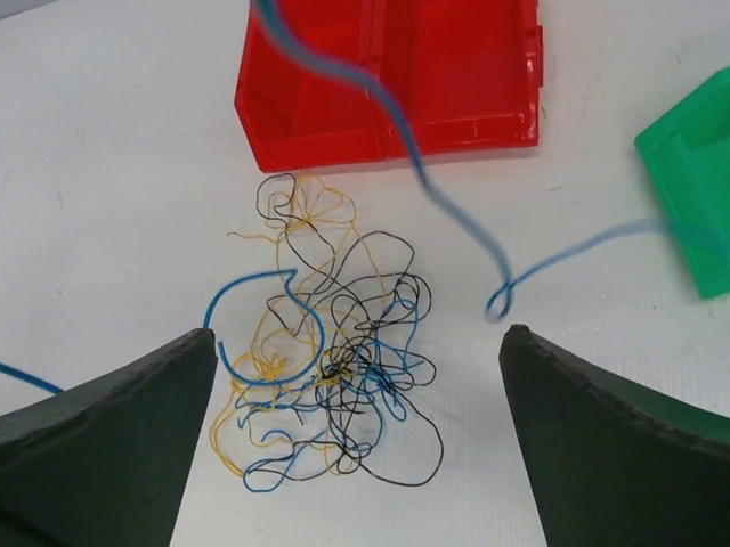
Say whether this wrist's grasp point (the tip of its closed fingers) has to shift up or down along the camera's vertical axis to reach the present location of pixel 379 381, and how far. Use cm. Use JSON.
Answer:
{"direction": "down", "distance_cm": 6.8}

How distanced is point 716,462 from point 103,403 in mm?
93

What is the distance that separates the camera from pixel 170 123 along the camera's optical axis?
0.544m

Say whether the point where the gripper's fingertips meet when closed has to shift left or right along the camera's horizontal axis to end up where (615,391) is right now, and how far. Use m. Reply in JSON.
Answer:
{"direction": "right", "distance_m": 0.051}

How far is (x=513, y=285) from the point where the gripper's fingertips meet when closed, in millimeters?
251

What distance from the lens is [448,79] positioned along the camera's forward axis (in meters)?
0.433

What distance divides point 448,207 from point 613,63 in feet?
0.564

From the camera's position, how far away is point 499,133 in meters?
0.371

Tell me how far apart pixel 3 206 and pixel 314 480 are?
0.542 metres

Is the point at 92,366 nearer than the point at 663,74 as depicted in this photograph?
No

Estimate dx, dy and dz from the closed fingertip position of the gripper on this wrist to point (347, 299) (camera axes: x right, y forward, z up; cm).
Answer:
(-1.2, 26.7, -0.4)

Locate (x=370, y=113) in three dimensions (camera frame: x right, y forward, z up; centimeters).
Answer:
(0.3, 38.6, 12.7)

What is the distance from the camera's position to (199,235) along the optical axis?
48.9 centimetres

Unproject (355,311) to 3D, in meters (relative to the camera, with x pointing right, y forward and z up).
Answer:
(-0.010, 0.411, -0.031)

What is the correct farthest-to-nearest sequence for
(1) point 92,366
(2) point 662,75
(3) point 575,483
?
(1) point 92,366 → (2) point 662,75 → (3) point 575,483

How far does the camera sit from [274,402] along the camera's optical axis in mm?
415

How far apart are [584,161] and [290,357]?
11.25 inches

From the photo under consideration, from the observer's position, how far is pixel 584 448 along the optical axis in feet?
0.310

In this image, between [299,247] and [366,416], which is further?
[299,247]

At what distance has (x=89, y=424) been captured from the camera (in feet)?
0.262

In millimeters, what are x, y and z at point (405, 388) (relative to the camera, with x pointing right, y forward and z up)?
(30, 380, -88)

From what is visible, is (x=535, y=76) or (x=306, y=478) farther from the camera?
(x=306, y=478)

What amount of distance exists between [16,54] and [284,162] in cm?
55.0

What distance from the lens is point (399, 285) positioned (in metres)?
0.403

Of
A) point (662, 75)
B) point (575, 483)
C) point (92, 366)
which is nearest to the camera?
point (575, 483)

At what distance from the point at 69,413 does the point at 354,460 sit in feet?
1.073

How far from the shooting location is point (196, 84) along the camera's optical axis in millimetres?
545
